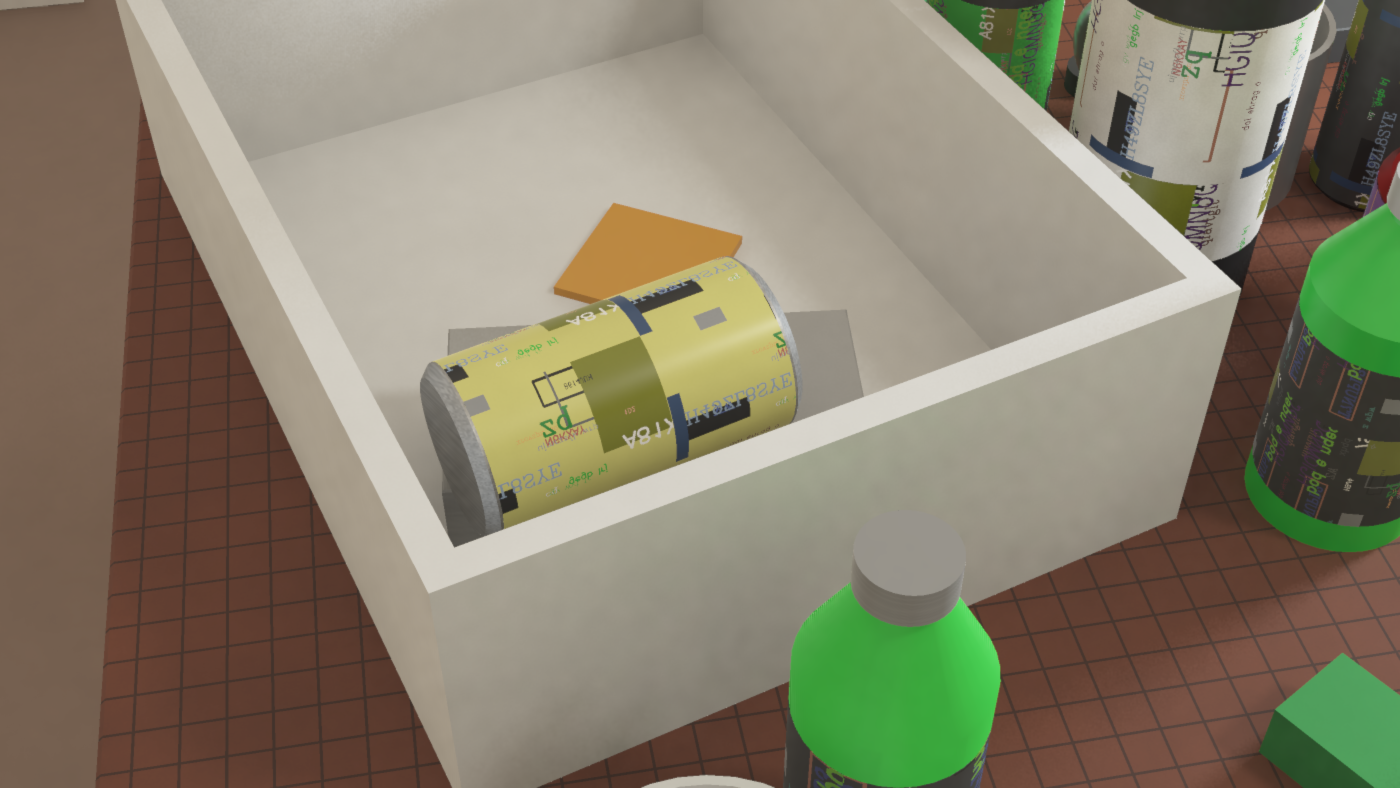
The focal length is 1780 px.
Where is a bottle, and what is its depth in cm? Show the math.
Location: (893, 669)
Edge pixels: (793, 645), (997, 657)
Size in the image = sqrt((997 - 793)^2 + (657 - 645)^2) = 204 px
True size: about 5.7 cm
Distance from the camera = focal length * true size / size in the image = 1780 * 5.7 / 204 = 49.7 cm
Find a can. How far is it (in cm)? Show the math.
Location: (611, 393)
Edge pixels: (437, 456), (789, 327)
Size in the image = sqrt((789 - 437)^2 + (456 - 327)^2) = 375 px
True size: about 13.1 cm
Distance from the camera = focal length * true size / size in the image = 1780 * 13.1 / 375 = 62.2 cm
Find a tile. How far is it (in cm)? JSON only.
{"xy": [639, 253], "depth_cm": 80.5}
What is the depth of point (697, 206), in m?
0.837
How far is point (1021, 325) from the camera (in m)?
0.736
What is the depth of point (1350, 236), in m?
0.629
